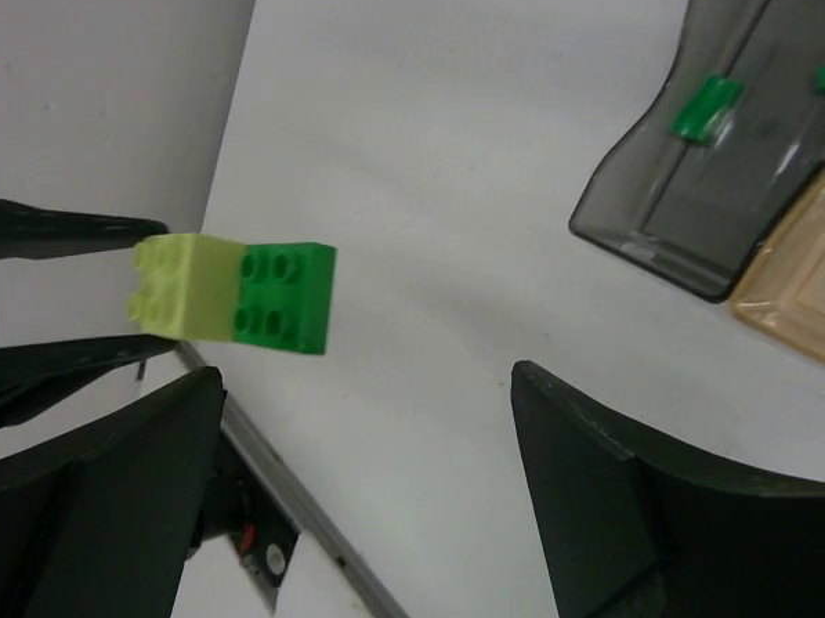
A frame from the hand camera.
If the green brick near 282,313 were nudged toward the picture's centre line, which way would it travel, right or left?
Right
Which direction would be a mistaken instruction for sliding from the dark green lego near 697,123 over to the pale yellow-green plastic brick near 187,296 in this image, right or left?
Right
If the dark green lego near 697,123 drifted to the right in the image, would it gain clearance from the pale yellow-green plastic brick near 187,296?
Yes
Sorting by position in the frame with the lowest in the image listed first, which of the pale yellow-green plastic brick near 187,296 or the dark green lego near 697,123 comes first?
The pale yellow-green plastic brick
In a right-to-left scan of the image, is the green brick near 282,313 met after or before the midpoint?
After
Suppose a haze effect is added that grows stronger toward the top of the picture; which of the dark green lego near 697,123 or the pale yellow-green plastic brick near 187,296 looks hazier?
The dark green lego
